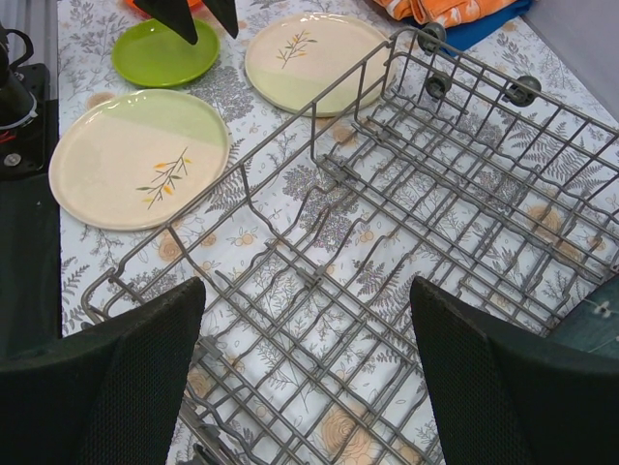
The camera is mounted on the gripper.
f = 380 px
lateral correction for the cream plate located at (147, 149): Left.
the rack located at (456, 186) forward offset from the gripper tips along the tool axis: 241mm.
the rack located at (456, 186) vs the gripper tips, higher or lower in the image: Higher.
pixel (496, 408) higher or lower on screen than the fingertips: Lower.
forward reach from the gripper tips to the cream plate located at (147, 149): 295mm.
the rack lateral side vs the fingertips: Right.
